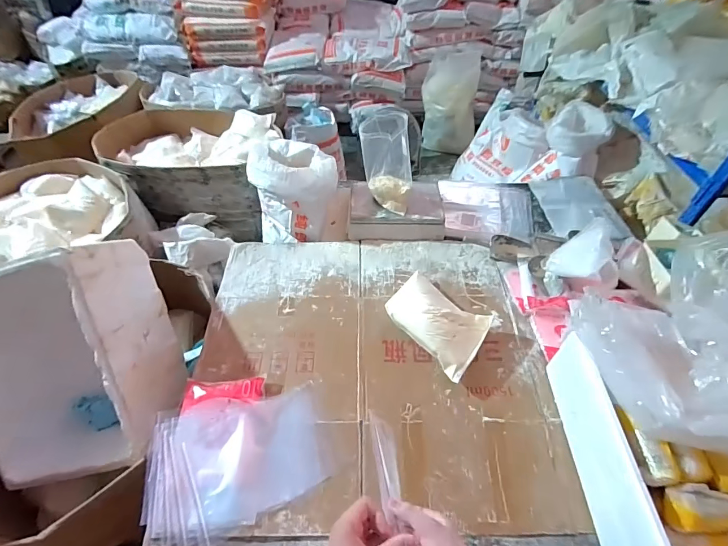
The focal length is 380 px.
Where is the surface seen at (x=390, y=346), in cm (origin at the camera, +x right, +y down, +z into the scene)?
(7.4, 20.9, 107.5)

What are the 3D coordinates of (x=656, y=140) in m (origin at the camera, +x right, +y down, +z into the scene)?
(0.964, -0.437, 1.251)

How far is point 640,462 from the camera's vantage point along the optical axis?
0.721 meters

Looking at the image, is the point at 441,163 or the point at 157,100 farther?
the point at 441,163

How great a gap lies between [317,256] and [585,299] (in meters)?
0.790

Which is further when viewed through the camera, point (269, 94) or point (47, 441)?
point (269, 94)

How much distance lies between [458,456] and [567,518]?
247 millimetres

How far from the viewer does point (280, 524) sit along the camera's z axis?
79.8 cm

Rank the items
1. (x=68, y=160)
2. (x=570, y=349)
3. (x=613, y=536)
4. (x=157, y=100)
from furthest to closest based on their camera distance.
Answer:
(x=157, y=100), (x=68, y=160), (x=570, y=349), (x=613, y=536)

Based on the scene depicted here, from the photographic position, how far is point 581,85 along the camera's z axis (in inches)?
67.05

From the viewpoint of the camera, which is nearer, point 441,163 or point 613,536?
point 613,536

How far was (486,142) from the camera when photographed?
206.6 cm

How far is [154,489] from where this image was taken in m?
0.822

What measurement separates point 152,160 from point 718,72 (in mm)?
2212

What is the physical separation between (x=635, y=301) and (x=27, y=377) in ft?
5.710

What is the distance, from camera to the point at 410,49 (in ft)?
8.358

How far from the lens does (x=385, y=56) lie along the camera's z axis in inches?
98.16

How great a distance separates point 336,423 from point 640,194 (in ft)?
4.500

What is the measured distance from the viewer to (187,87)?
2.049 metres

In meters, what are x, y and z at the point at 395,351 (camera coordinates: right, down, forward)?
(0.090, 0.221, 1.065)

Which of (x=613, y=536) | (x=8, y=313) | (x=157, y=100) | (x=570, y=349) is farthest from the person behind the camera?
(x=157, y=100)

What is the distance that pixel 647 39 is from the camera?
1344mm

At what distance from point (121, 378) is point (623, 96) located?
1.927 meters
